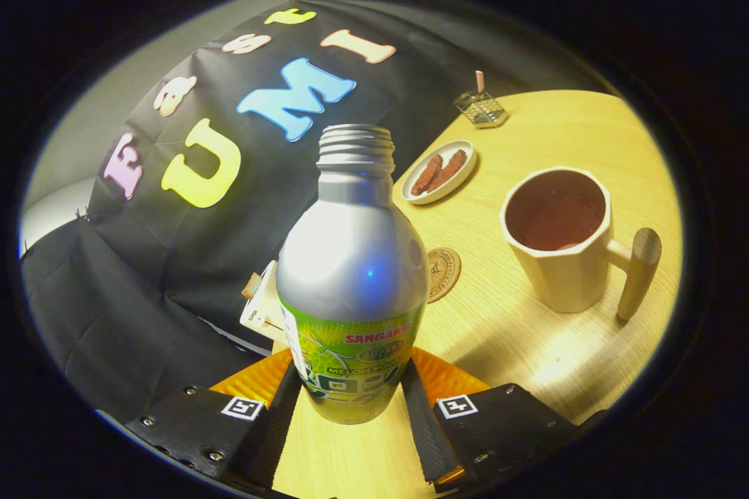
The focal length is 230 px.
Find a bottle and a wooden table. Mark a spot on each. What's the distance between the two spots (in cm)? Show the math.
Bottle: at (352, 277), depth ≈ 7.2 cm
Wooden table: at (526, 333), depth ≈ 16.2 cm
Difference in the image plane ≈ 18.5 cm
Depth difference = 16.2 − 7.2 = 9.0 cm
Straight-line distance = √(difference in the image plane² + depth difference²) = √(18.5² + 9.0²) = 20.6 cm
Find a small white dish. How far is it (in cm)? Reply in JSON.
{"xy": [439, 173], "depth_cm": 45.1}
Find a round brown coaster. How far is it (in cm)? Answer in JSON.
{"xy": [444, 272], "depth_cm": 29.9}
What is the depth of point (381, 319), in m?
0.076
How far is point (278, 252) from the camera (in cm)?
73.7
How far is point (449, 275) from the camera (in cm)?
28.9
